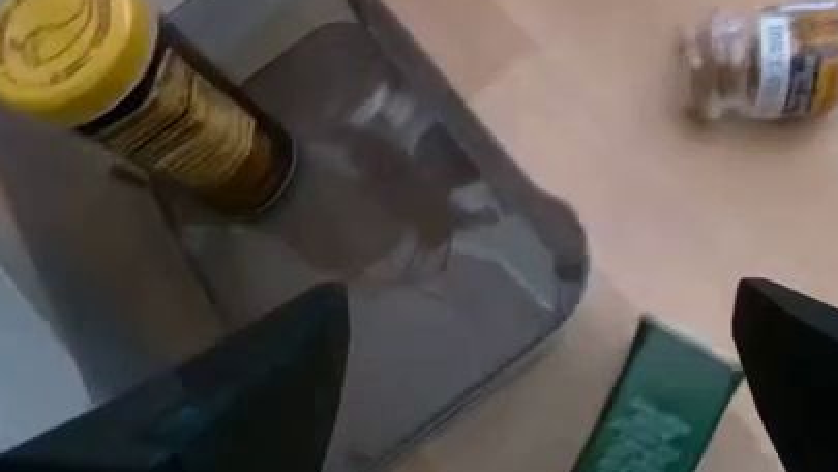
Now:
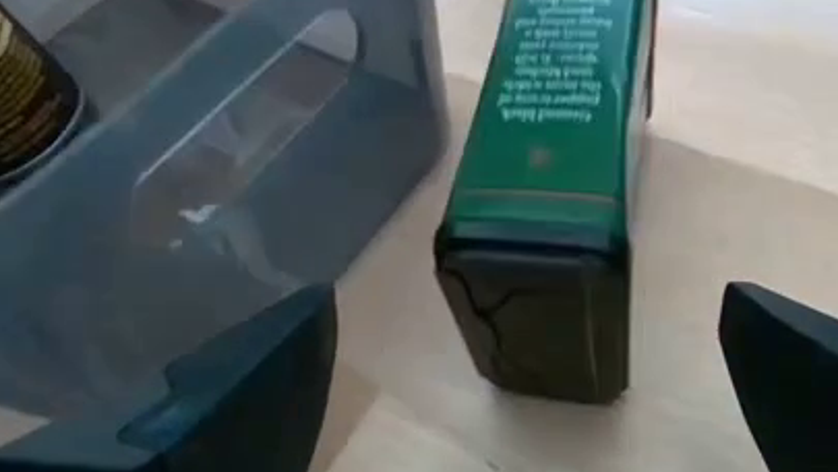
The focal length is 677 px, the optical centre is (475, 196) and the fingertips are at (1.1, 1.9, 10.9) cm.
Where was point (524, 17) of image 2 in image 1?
[623, 417]
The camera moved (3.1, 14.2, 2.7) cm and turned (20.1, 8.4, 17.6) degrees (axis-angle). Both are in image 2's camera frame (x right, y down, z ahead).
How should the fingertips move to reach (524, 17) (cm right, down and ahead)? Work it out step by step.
Same point in image 1: (623, 417)
Lens distortion: small
Corrected for the turn = (623, 417) rotated by (-20.1, -8.4, -17.6) degrees = (649, 657)
Parallax in y = 657 - 17 = 640 px
Pixels from centre = 657 - 196 = 461 px
Depth = (focal length × move down - pixels from centre × move ahead) / parallax = (677 × 14.2 - 461 × 2.7) / 640 = (9613.4 - 1244.7) / 640 = 8368.7 / 640 = 13.1 cm
Right of the camera = (x - centre x) × depth / focal length = (524 - 475) × 13.1 / 677 = 0.9 cm
Down from the camera = (y - centre y) × depth / focal length = (17 - 196) × 13.1 / 677 = -3.5 cm
Offset = (right, down, depth) - fingertips = (0.9, -3.5, 13.1) - (1.1, 1.9, 10.9) = (-0.2, -5.4, 2.2) cm
Between the fingers? no
